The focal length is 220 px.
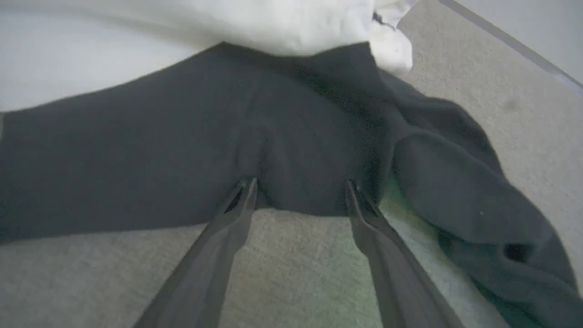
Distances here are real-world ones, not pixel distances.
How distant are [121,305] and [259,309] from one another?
0.050 metres

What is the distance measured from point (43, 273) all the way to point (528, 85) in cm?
31.6

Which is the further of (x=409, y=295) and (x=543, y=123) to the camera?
(x=543, y=123)

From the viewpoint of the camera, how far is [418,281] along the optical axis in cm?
6.2

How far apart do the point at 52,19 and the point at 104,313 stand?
0.132 metres

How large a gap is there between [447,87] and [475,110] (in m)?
0.024

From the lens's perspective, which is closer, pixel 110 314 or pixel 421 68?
pixel 110 314

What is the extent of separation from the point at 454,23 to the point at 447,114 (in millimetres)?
112

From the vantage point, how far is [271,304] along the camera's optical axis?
0.090m

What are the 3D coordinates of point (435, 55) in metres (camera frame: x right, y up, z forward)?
(0.101, 0.076, 0.156)

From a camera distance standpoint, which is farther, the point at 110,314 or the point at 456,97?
the point at 456,97

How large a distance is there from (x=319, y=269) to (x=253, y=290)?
0.095 feet

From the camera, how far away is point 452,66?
156 mm

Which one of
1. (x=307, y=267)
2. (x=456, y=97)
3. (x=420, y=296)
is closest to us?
(x=420, y=296)

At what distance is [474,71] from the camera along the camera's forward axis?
0.160 meters

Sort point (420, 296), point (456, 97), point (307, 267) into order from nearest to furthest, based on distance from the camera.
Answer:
point (420, 296), point (307, 267), point (456, 97)

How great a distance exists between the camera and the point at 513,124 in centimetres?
15.0

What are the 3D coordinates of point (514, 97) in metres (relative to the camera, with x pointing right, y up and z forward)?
(0.166, 0.049, 0.162)

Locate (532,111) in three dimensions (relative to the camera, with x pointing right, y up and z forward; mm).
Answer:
(180, 38, 161)

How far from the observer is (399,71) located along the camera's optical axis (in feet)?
0.459

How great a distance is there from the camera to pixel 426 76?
146 millimetres

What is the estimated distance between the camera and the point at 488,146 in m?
0.125

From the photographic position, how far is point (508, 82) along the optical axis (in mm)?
167
